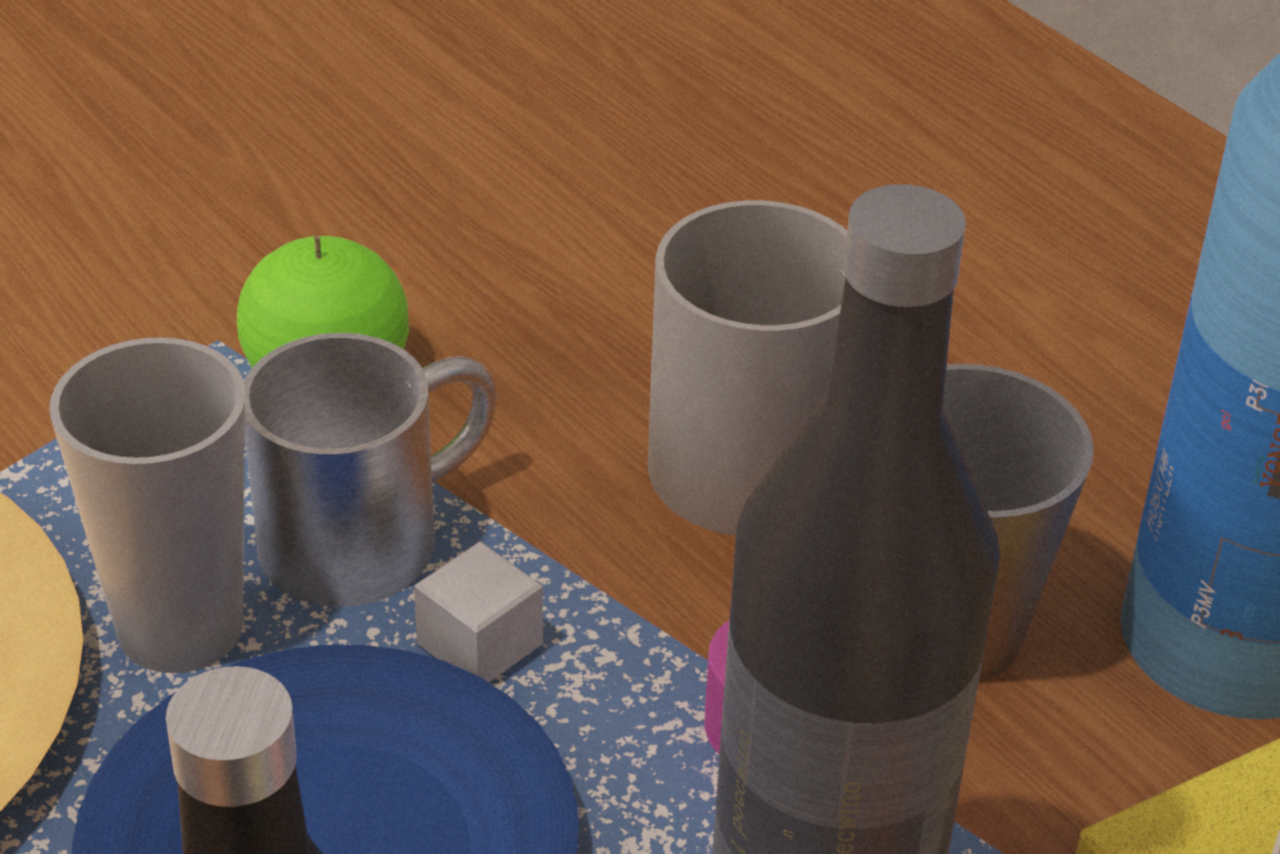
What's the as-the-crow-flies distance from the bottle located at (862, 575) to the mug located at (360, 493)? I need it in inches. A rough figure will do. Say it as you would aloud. eleven inches
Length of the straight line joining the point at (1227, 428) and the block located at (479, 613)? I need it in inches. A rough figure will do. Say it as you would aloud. eleven inches
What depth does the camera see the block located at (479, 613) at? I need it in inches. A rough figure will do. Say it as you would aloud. thirty-five inches
